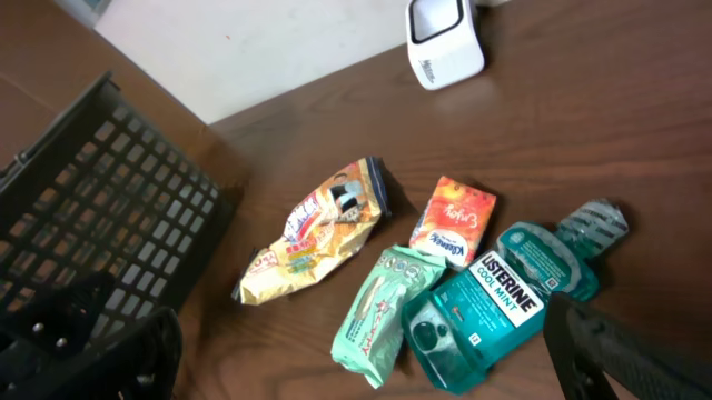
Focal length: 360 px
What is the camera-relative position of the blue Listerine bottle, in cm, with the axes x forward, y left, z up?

(25.0, -8.1, -8.6)

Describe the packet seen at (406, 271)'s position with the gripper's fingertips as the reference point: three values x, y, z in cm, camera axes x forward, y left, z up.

(20.7, -4.5, -2.7)

